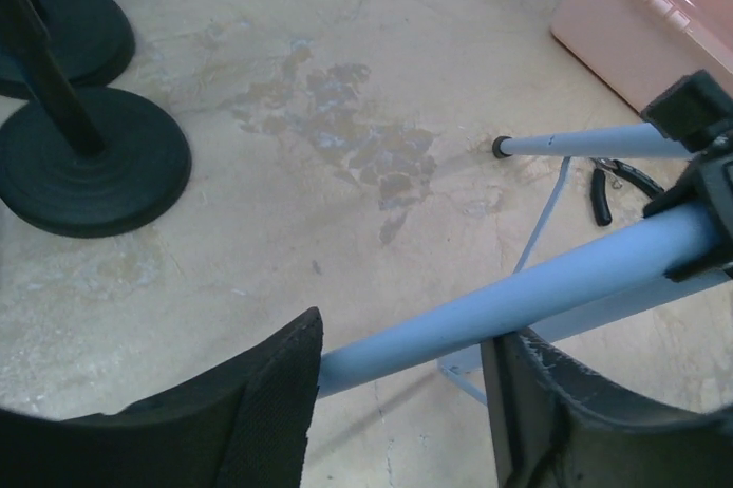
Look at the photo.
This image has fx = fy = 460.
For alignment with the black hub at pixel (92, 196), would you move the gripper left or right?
left
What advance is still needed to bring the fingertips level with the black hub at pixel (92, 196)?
5.0 inches
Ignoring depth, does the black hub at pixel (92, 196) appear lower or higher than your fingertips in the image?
higher
